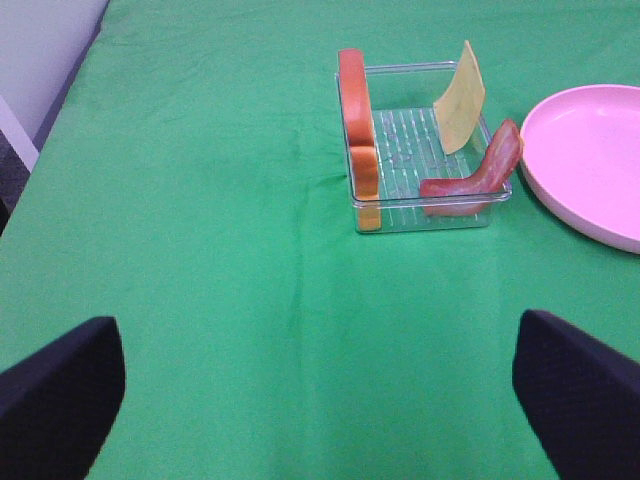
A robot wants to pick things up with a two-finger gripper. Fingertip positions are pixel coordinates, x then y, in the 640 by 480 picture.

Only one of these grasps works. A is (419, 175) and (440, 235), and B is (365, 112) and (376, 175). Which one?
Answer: A

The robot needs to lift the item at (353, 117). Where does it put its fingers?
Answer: [[414, 175], [427, 233]]

